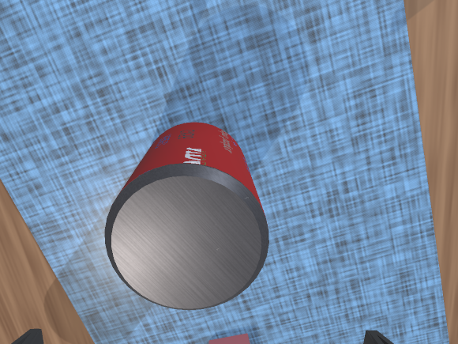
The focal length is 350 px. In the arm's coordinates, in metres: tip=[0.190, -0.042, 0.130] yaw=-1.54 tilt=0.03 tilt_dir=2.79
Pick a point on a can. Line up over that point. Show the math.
Can: pixel (189, 221)
Going straight down, the gripper lands at: (205, 259)
Offset right in the image ≈ -0.007 m
Offset up in the image ≈ 0.019 m
Image right, in the arm's axes = (cos(yaw), sin(yaw)) = (cos(-1.54), sin(-1.54)) = (0.031, -1.000)
Image up, in the arm's axes = (-sin(yaw), cos(yaw)) = (1.000, 0.031)
Move = offset right * image right + offset up * image up = -0.007 * (0.031, -1.000) + 0.019 * (1.000, 0.031) = (0.019, 0.008) m
New position = tip + move = (0.190, -0.042) + (0.019, 0.008) = (0.209, -0.034) m
Distance to move = sqrt(0.019^2 + 0.008^2) = 0.021 m
Lined up to begin with (within 0.02 m)? 0.021 >= 0.02, so no
